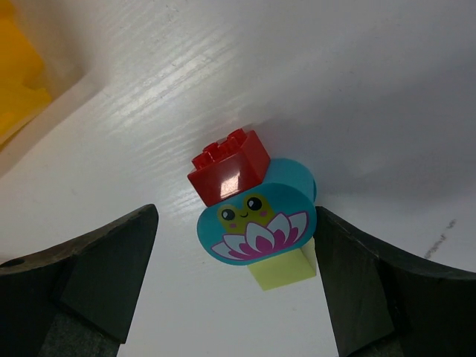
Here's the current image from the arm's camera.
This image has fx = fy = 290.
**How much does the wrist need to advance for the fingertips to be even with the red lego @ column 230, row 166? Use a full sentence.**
In the gripper's forward direction, the gap from the tips to the red lego @ column 230, row 166 measures 5 millimetres.

